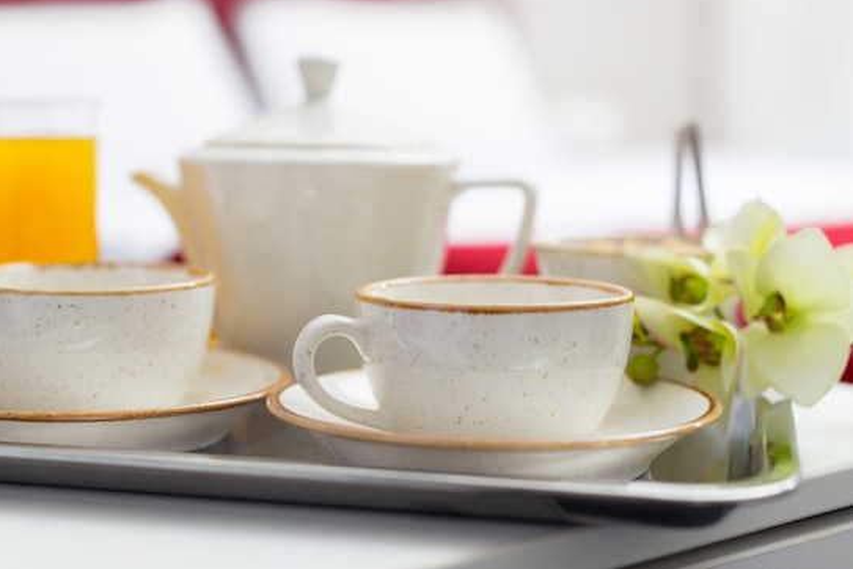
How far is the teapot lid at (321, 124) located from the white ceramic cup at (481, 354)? 221 mm
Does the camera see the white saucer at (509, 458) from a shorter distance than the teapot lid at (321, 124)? yes
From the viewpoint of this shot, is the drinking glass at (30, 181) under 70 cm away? no
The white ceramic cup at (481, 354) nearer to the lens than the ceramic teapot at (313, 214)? yes
